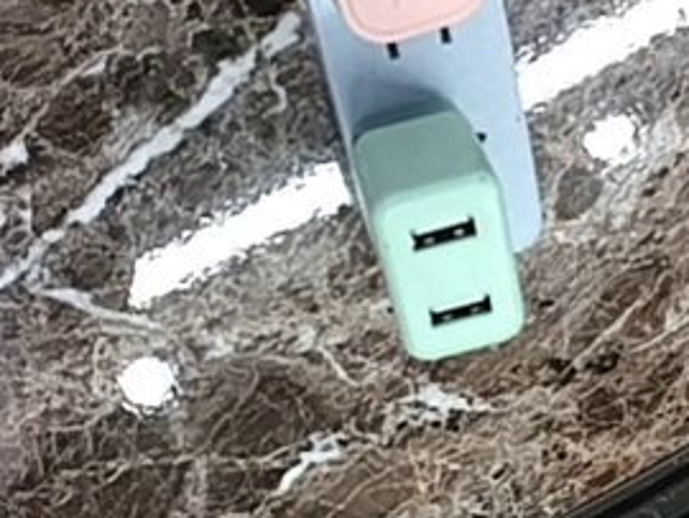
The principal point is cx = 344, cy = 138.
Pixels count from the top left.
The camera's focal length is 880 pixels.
Question: Give the 3D coordinates of the plug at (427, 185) relative to the camera origin, in centimetres, with the axis convention x right, y down, z forward.
Answer: [1.5, 0.9, 16.3]

